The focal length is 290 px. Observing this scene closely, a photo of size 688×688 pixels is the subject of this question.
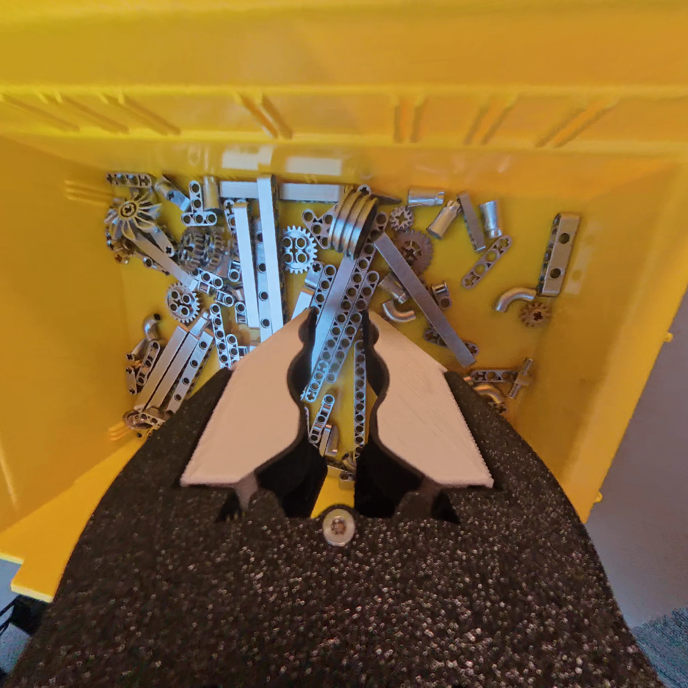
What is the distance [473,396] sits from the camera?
0.283 ft

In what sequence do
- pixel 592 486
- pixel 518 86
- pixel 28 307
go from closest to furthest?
1. pixel 518 86
2. pixel 592 486
3. pixel 28 307

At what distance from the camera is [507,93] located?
0.074 metres

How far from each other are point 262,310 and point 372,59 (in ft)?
0.417

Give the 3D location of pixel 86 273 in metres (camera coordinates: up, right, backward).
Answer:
(0.042, -0.153, -0.171)

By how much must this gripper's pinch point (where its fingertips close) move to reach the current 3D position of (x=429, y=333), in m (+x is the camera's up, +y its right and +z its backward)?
(-0.008, 0.049, -0.012)

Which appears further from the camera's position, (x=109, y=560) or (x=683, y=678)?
(x=683, y=678)

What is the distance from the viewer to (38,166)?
143 mm

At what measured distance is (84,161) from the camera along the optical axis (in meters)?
0.156

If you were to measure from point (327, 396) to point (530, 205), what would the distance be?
150mm

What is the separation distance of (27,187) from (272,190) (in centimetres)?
11.8

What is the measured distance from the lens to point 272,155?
124mm

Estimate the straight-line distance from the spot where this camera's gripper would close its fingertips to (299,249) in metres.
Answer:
0.045

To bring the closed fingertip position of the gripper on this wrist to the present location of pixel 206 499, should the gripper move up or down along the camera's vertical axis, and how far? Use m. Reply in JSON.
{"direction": "down", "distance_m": 0.047}

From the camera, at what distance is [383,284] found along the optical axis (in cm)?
15.4

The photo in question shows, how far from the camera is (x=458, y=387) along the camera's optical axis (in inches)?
3.52

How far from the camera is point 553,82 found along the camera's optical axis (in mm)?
69

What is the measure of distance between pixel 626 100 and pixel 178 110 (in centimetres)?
13.1

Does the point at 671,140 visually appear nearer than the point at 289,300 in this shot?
Yes

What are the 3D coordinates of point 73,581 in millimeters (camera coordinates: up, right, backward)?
(-40, -45, -48)

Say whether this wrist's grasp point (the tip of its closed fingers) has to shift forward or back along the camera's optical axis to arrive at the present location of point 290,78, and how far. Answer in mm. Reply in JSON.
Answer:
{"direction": "back", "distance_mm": 75}

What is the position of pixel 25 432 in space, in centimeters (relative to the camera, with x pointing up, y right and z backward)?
(-4.8, -17.1, -15.5)

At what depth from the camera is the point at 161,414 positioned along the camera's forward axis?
206mm

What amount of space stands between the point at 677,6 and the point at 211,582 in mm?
124

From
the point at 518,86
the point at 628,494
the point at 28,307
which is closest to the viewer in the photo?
the point at 518,86

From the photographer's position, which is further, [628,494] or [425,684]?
[628,494]

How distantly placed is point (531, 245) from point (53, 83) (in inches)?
7.69
